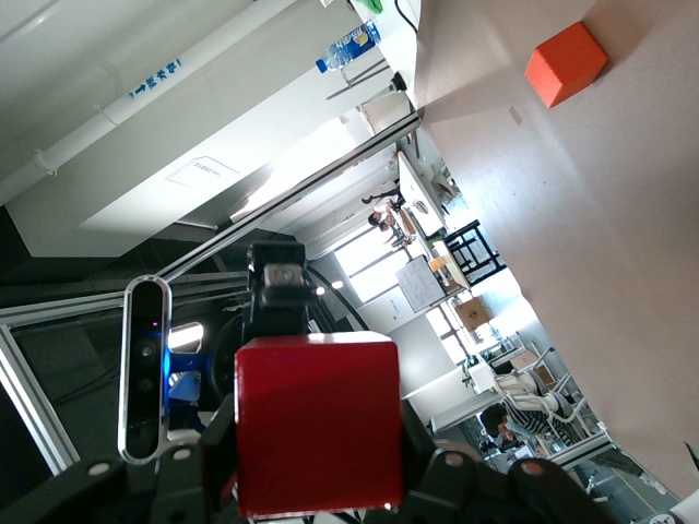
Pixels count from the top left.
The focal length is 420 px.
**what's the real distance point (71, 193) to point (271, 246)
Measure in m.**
2.64 m.

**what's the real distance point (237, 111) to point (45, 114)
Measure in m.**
1.01 m.

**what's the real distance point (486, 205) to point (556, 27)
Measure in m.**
0.71 m.

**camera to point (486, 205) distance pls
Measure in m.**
1.14 m.

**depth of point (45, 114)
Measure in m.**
2.21 m.

